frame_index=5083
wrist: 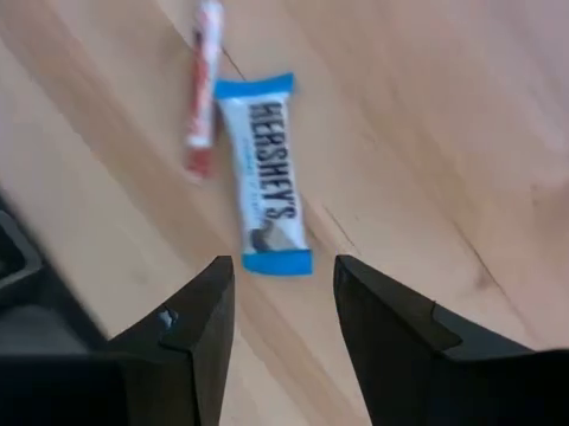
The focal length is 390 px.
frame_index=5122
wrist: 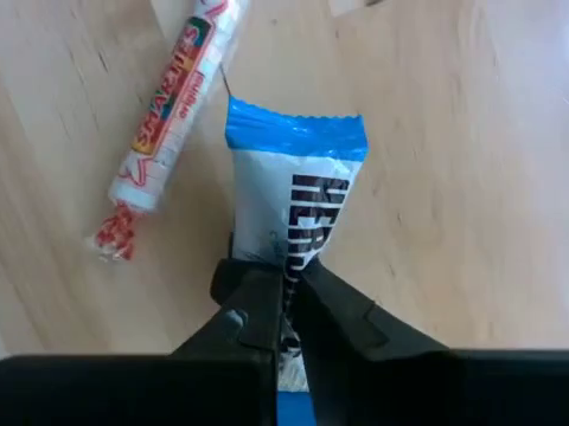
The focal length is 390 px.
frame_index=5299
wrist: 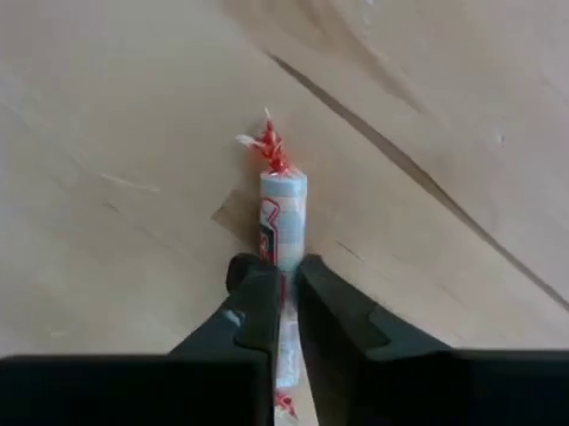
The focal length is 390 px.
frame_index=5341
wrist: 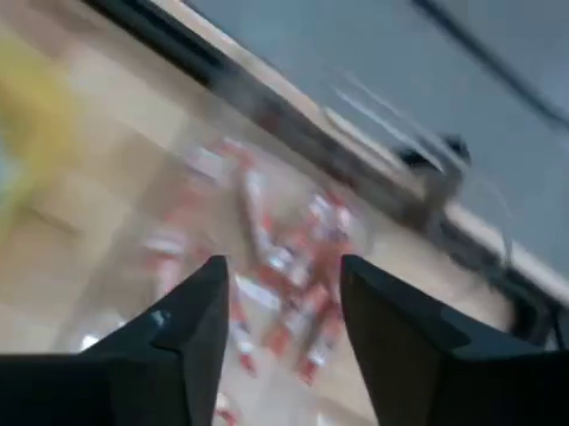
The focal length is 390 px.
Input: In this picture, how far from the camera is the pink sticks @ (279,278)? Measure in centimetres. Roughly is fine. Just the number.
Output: 26
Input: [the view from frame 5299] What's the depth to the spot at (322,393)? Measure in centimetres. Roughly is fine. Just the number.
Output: 8
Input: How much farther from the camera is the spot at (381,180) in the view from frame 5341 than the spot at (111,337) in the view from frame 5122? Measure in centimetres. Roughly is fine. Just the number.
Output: 19
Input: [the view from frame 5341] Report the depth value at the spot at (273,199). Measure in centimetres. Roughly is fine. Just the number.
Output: 27
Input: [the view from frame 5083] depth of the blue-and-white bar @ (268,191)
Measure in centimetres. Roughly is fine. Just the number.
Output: 17
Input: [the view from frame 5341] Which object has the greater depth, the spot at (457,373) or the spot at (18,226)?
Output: spot at (18,226)
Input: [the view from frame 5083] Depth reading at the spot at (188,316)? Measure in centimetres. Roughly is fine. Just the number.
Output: 7
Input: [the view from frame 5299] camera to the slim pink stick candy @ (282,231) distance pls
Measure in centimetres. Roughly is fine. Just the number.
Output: 10
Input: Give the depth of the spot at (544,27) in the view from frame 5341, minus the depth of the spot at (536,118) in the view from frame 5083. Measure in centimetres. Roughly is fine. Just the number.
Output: 106
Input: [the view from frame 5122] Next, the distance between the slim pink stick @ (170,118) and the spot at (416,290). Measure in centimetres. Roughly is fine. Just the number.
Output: 8
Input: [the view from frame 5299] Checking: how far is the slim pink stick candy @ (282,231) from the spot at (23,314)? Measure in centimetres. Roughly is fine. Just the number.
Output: 8
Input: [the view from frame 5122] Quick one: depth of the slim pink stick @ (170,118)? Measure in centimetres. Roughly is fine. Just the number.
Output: 9
